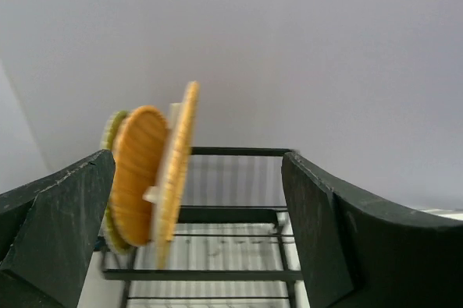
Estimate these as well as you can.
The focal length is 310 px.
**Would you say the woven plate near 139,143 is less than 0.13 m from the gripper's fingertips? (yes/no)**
No

